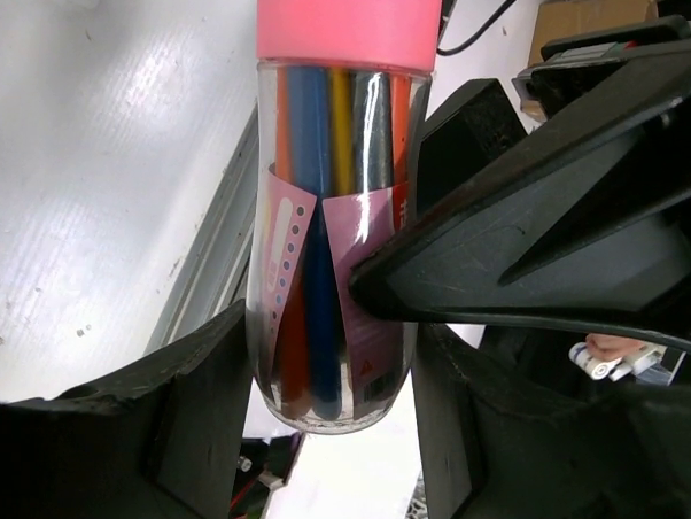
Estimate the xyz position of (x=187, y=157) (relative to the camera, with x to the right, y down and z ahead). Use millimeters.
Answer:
(-102, -66, 292)

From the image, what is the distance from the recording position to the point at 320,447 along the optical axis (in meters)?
0.491

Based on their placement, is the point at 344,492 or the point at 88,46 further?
the point at 344,492

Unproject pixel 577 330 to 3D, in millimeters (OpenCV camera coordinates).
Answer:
(56, 17, 107)

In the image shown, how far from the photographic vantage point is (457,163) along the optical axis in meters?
0.153

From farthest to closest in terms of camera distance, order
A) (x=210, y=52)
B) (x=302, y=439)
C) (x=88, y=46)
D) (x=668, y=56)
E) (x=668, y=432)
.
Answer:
(x=302, y=439)
(x=210, y=52)
(x=88, y=46)
(x=668, y=56)
(x=668, y=432)

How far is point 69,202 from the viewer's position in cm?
24.2

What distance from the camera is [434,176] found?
15.3 centimetres

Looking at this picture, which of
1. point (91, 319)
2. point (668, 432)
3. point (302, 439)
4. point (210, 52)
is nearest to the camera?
point (668, 432)

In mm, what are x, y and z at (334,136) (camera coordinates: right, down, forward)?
(-2, -26, 96)

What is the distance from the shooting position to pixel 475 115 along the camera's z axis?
149 millimetres

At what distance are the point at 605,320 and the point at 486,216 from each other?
42 millimetres

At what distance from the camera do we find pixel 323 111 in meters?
0.095

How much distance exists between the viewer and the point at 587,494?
0.043 m

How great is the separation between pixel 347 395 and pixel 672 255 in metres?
0.087

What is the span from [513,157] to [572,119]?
1.3 centimetres

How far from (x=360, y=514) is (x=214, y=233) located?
47.8 centimetres

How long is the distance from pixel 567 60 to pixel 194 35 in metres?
0.233

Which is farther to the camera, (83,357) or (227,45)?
(227,45)

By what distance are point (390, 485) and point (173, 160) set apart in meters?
0.579

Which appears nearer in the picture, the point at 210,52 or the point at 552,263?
the point at 552,263

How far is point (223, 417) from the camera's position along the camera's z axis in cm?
10.8

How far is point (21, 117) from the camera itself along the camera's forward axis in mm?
217
